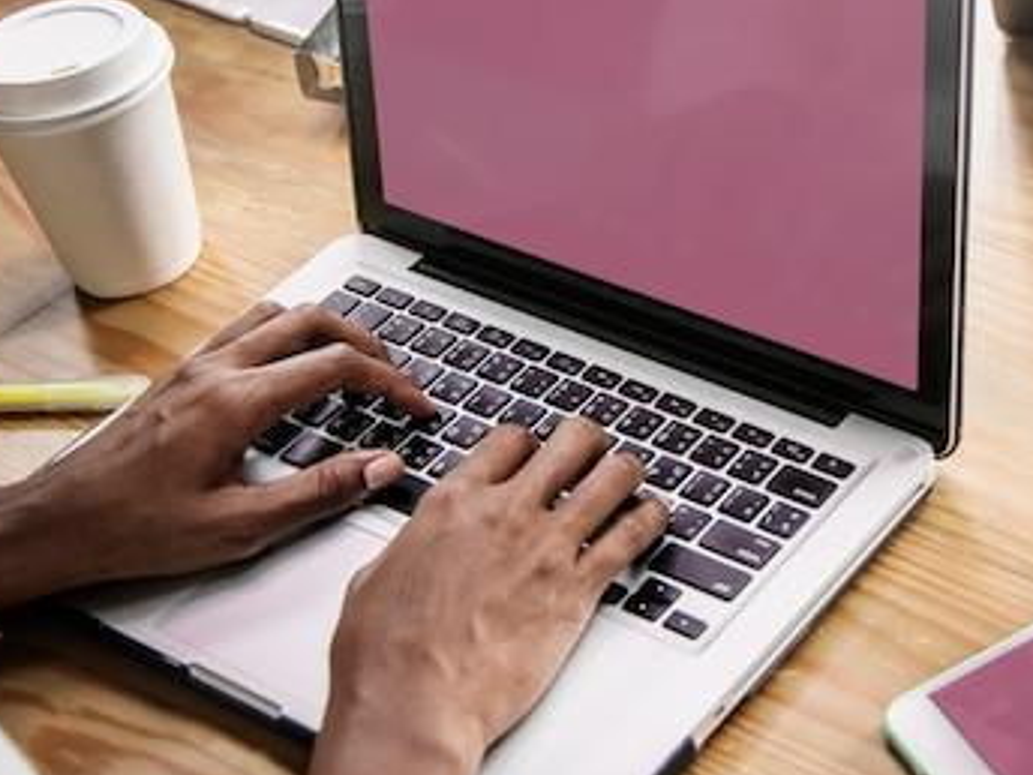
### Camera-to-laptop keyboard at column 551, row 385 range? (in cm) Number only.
111.1

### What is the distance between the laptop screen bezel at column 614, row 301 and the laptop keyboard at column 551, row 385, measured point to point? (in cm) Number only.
4.2

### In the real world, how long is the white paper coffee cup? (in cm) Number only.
12.3

